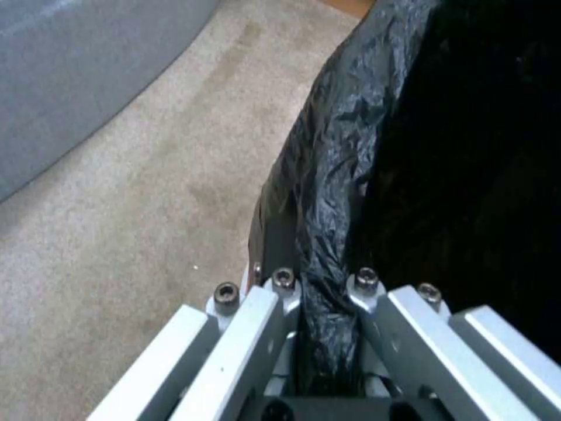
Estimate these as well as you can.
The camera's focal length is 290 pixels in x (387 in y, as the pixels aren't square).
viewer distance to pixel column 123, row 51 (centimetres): 51.0
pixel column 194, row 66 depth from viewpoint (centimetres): 64.4
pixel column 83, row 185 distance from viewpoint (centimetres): 47.7
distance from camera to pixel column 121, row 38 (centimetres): 49.7
